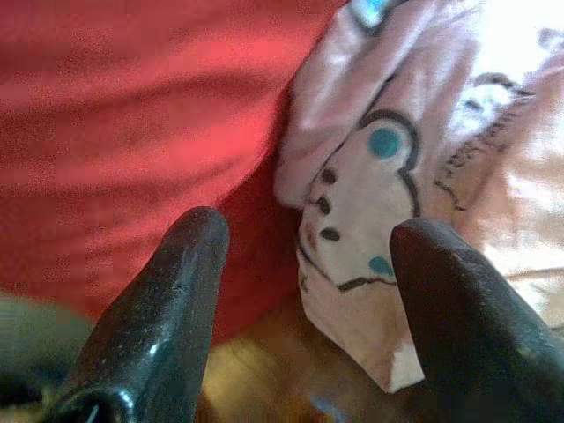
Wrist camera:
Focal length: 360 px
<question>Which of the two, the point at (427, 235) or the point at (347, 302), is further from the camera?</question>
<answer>The point at (347, 302).</answer>
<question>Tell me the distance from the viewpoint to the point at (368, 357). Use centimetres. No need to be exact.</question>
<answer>40 cm.</answer>
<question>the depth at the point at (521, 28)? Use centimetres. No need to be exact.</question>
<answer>29 cm.</answer>
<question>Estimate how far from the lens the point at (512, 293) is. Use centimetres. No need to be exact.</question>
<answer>6 cm.</answer>
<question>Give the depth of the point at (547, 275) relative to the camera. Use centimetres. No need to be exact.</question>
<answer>24 cm.</answer>
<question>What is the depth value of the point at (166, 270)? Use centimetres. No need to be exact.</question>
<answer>7 cm.</answer>
